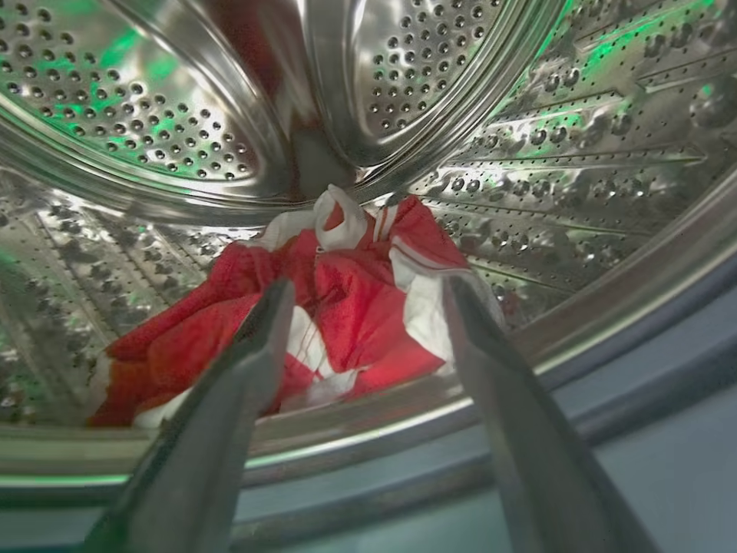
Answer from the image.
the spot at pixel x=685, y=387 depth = 12.2 cm
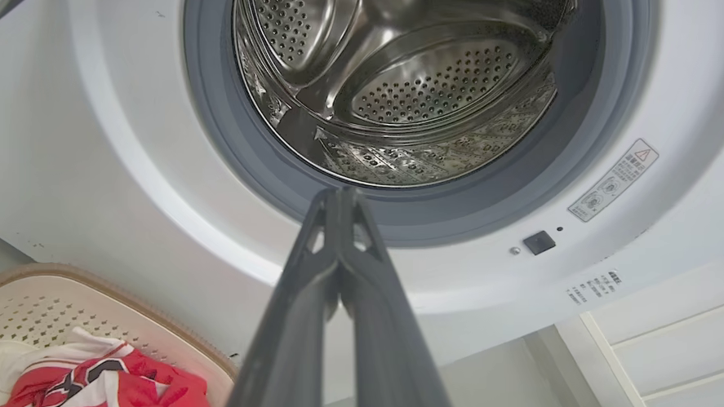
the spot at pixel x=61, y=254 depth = 44.0 cm
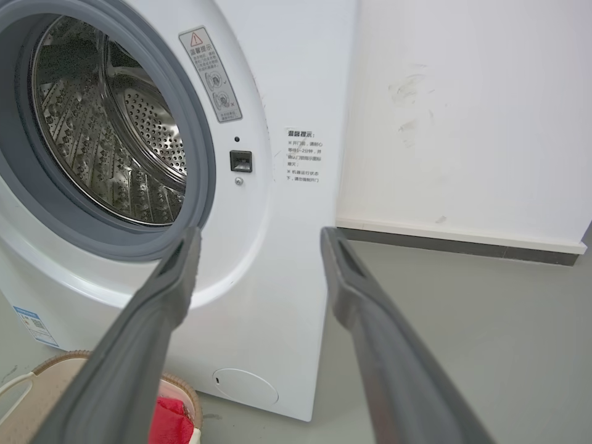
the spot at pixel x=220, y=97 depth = 27.2 cm
